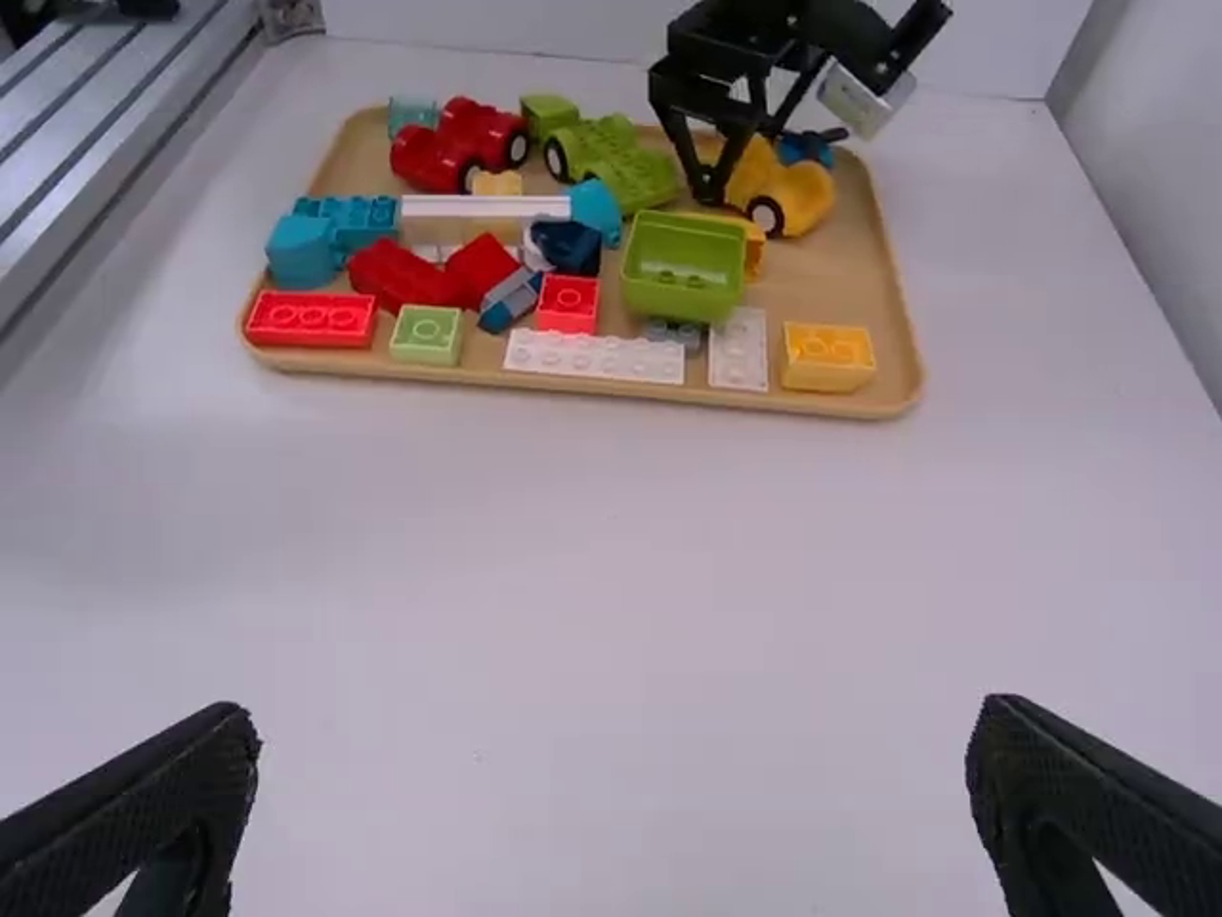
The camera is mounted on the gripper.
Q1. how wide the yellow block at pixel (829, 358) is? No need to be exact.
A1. 0.05 m

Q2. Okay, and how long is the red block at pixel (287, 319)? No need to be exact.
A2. 0.07 m

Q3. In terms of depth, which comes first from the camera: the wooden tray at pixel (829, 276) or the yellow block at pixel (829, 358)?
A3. the yellow block

